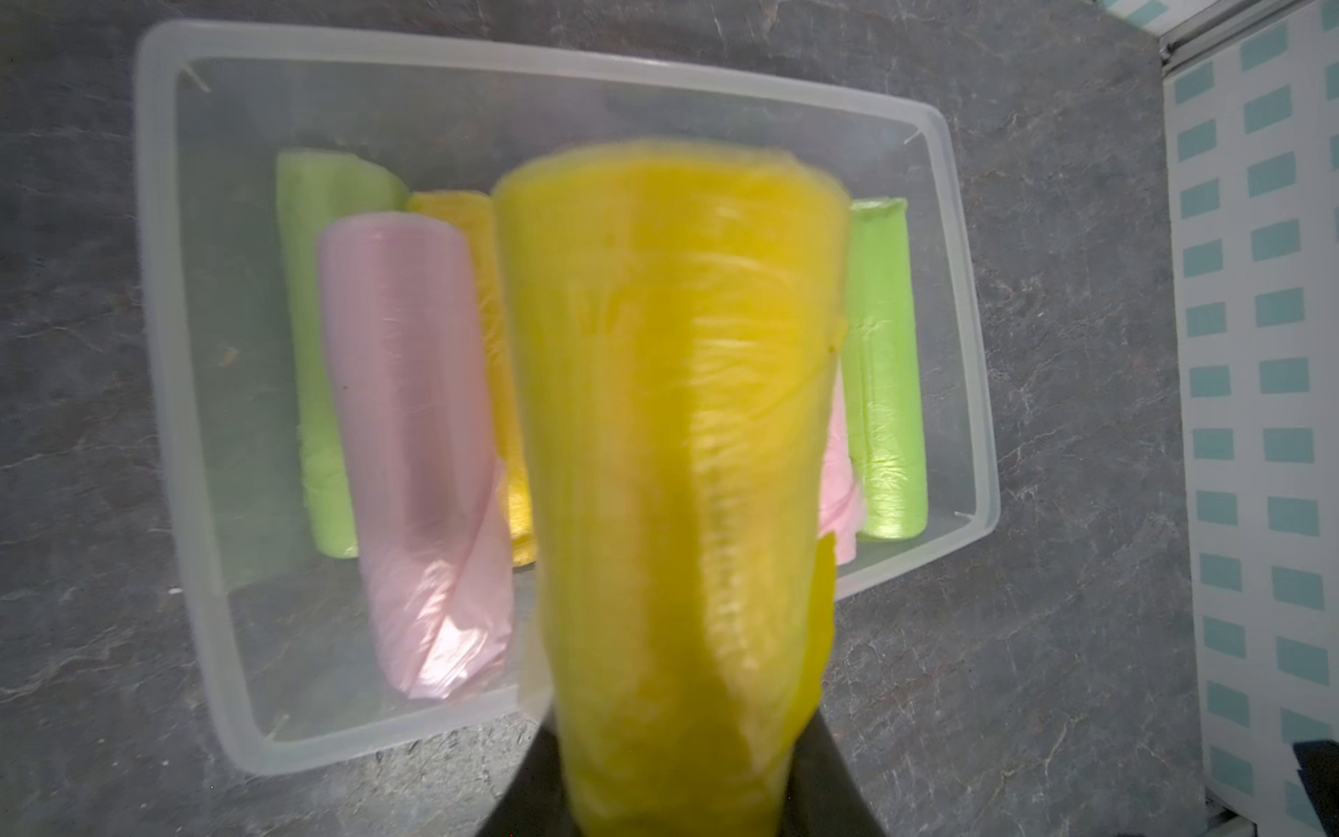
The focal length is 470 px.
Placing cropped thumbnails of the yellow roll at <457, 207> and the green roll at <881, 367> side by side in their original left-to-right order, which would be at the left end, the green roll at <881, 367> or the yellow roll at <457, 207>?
the yellow roll

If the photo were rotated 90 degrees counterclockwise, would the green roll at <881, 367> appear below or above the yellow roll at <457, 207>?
above

